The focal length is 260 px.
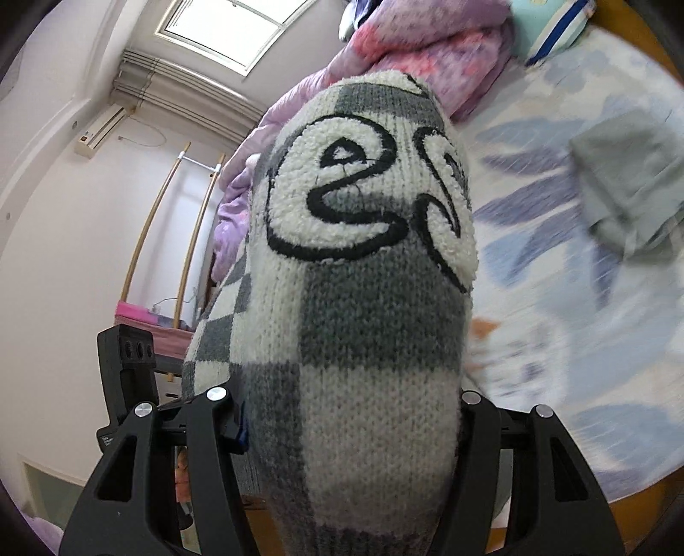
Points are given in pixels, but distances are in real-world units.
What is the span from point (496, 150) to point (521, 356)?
0.39m

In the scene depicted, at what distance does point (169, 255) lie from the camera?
2126 mm

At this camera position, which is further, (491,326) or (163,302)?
(163,302)

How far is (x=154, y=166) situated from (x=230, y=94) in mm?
1192

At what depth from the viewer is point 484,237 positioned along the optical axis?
1.316ft

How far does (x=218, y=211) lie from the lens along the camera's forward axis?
56.61 inches

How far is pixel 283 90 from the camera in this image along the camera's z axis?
8.091ft

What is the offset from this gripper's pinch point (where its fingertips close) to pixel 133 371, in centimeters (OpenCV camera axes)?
(-19.3, 4.9, 4.5)

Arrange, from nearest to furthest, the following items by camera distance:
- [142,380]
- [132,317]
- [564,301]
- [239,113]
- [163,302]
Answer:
[142,380]
[564,301]
[132,317]
[163,302]
[239,113]

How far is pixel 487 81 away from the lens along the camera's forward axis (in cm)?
44.9

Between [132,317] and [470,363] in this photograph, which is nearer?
[470,363]

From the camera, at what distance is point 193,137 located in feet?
8.72

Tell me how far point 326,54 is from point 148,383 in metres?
3.18

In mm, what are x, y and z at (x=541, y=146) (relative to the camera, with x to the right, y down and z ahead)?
(372, -245, 339)

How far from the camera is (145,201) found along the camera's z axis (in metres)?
2.04

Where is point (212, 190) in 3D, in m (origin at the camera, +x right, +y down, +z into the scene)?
(-1.328, -0.897, 2.363)

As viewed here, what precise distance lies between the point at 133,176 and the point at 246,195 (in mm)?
1959

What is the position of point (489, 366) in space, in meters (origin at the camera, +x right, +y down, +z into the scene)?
(0.222, 0.132, 0.338)

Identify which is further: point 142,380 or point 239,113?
point 239,113

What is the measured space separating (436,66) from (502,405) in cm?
66.7

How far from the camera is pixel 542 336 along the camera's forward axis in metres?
0.29

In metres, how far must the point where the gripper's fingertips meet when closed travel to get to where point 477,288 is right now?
0.34

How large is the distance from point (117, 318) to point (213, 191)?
187.9 cm

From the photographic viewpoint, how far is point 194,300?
7.085ft

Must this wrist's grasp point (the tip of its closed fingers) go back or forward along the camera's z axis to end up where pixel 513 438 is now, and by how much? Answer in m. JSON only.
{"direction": "back", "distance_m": 0.074}

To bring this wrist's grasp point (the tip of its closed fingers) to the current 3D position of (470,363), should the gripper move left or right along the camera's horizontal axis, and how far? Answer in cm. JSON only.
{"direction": "right", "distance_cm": 19.9}

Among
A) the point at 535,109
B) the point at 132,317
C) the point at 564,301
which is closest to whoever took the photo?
the point at 564,301
